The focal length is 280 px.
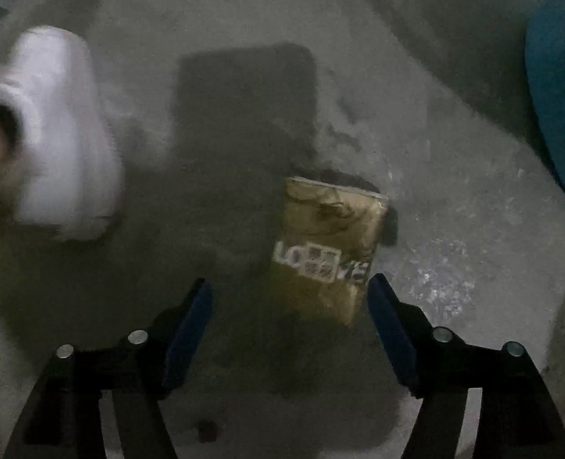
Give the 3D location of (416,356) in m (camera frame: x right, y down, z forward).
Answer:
(0.041, 0.040, 0.072)

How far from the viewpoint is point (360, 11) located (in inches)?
4.95

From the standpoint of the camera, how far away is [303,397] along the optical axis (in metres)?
0.173

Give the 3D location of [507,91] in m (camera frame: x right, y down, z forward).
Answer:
(0.141, -0.084, 0.112)

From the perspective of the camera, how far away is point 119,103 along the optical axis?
160 mm

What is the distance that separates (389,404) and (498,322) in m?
0.099

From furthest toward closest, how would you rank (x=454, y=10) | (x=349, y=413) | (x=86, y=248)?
(x=86, y=248) > (x=349, y=413) > (x=454, y=10)

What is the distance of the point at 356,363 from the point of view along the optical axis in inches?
6.42

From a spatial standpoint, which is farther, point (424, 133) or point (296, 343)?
point (296, 343)

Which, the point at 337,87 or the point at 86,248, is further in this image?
the point at 86,248

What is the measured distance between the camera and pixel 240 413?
7.36 inches

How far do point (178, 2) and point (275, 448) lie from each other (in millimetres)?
380

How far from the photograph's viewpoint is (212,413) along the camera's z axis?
19.4 centimetres

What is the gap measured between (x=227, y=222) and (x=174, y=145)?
6.3 centimetres

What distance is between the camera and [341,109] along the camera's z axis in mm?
141

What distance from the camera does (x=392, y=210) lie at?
143 mm

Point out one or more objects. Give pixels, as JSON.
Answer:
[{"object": "gold snack packet", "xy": [331, 244]}]

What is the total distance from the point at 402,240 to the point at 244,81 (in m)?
0.133
